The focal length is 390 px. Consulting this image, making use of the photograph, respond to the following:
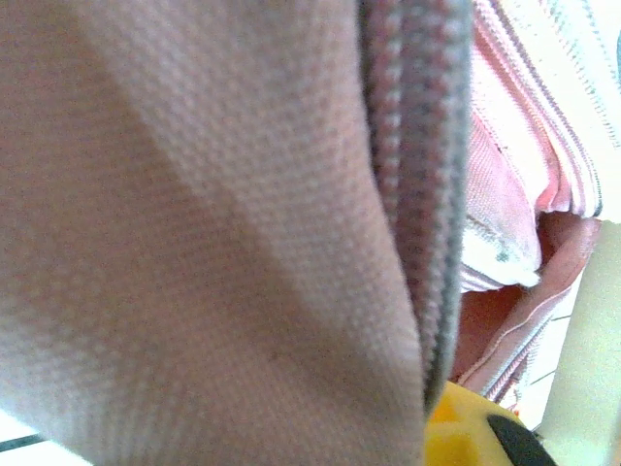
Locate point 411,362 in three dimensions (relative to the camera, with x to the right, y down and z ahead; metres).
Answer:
(0.017, 0.021, 0.063)

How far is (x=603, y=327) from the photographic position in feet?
2.220

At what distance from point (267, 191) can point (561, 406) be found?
880 mm

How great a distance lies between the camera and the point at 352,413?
6.5 cm

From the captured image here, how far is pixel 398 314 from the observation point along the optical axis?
0.062 meters

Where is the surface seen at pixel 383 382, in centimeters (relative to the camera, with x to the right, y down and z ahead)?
(1.2, 2.4, 6.3)

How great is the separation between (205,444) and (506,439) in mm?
46

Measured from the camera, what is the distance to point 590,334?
0.688 metres

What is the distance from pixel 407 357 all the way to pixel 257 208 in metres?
0.034

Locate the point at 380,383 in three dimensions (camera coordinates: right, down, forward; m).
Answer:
(0.012, 0.024, 0.063)

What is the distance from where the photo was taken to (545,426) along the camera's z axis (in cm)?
73.1

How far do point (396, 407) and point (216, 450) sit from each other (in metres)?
0.029

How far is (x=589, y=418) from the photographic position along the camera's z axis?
26.99 inches

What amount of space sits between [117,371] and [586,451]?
903 millimetres

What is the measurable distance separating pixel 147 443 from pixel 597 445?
34.96 inches

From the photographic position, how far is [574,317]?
0.706 metres

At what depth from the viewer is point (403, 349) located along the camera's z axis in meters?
0.063

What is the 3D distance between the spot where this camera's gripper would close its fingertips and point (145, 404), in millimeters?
47

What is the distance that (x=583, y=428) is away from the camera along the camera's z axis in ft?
2.265

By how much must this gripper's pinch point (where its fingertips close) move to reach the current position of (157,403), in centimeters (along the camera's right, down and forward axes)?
(-2.3, -1.0, -3.9)
